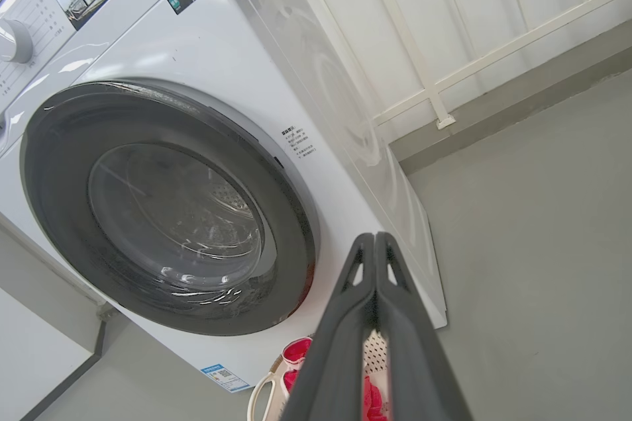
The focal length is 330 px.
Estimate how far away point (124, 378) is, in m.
1.20
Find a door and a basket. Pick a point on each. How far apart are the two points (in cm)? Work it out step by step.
Door: at (59, 171), depth ≈ 47.4 cm
Basket: at (262, 395), depth ≈ 59.4 cm
Gap in the image plane ≈ 48.9 cm
Depth gap = 59.4 − 47.4 = 12.0 cm
Distance = √(gap in the image plane² + depth gap²) = √(48.9² + 12.0²) = 50.4 cm
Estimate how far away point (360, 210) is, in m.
0.51
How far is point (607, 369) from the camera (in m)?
0.44
